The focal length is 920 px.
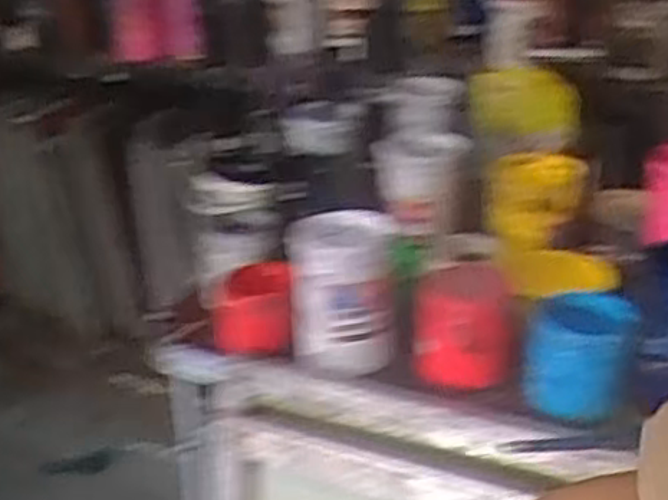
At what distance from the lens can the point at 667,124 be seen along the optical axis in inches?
61.35

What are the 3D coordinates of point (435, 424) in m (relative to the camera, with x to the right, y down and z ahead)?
(0.098, 0.167, 0.878)

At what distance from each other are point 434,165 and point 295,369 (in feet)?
1.16

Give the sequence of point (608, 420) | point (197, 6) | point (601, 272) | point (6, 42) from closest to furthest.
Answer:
point (608, 420) → point (601, 272) → point (197, 6) → point (6, 42)

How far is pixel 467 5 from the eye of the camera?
167.3cm

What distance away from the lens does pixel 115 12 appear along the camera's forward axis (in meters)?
1.75

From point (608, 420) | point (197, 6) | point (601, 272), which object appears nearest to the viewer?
point (608, 420)

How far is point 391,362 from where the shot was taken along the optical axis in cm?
95.7

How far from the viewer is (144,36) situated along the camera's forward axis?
1.82 meters

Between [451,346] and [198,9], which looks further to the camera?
[198,9]

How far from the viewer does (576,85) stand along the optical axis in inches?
55.53

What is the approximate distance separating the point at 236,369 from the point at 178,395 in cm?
12.1

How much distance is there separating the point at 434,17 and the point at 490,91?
21.50 inches

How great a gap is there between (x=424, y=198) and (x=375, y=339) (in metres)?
0.28

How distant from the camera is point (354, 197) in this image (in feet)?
4.38

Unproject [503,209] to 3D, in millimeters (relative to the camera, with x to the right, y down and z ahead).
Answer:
(195, -46, 1070)

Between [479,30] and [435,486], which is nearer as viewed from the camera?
[435,486]

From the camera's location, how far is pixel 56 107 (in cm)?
190.2

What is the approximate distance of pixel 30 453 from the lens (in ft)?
6.72

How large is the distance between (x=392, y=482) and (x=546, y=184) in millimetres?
426

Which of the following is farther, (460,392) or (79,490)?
(79,490)

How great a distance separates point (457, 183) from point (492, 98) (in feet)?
0.70

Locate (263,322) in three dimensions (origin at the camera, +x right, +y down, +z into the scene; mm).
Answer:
(-78, 80, 1004)
